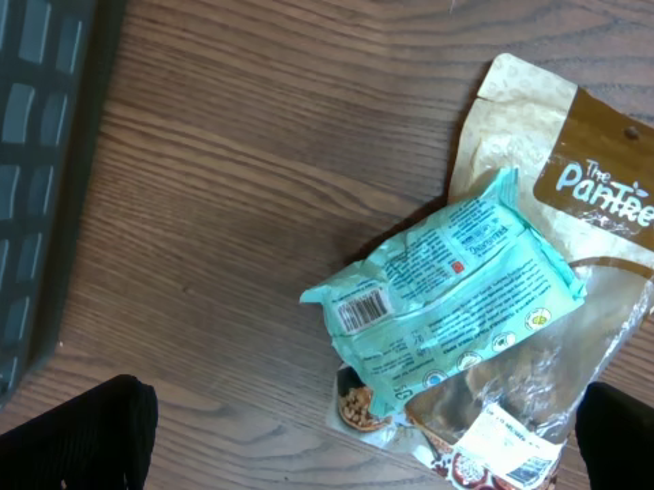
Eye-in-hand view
the spot at pixel (568, 365) depth value: 20.4 cm
the spot at pixel (420, 421) depth value: 22.9 cm
the spot at pixel (179, 426) depth value: 30.0 cm
the spot at pixel (156, 319) depth value: 29.2 cm
the spot at pixel (511, 404) depth value: 21.4 cm
